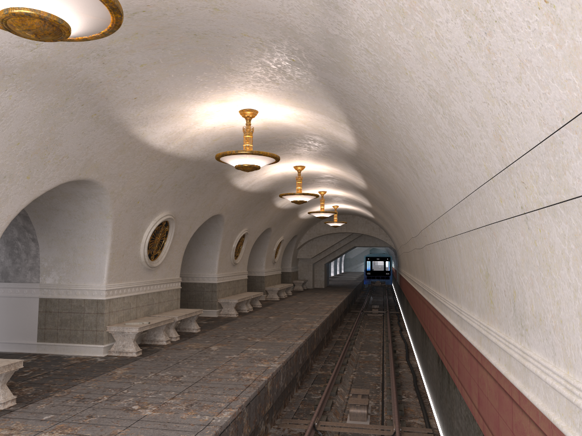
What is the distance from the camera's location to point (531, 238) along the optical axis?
2.48m

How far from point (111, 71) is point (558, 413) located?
17.6 ft

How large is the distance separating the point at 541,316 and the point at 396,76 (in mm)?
1976

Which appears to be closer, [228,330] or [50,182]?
[50,182]

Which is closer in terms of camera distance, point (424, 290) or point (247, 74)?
point (247, 74)

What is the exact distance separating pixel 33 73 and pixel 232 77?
228 cm

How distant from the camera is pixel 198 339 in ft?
34.8

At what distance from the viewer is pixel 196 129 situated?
326 inches

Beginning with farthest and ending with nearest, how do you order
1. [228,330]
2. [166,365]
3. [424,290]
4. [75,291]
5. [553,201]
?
1. [228,330]
2. [424,290]
3. [75,291]
4. [166,365]
5. [553,201]

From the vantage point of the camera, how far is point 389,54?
11.3ft

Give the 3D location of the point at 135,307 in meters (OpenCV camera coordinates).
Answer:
(-3.04, 1.76, 9.86)

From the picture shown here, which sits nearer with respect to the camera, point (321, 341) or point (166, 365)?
point (166, 365)

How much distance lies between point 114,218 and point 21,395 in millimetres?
3260

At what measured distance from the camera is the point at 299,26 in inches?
168

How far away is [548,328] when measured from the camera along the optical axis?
7.96 ft

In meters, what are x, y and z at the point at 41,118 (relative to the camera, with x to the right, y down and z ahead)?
(-2.86, -1.14, 5.79)

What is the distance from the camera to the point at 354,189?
586 inches

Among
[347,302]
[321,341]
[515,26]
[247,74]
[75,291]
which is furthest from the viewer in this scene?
[347,302]

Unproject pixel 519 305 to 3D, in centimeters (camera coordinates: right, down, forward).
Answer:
(132, 51, 292)

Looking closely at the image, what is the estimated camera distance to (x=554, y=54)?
1.59 metres

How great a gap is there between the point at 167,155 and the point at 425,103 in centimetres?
603

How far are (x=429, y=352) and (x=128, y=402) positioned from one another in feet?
20.7

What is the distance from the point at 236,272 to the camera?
16.5 meters
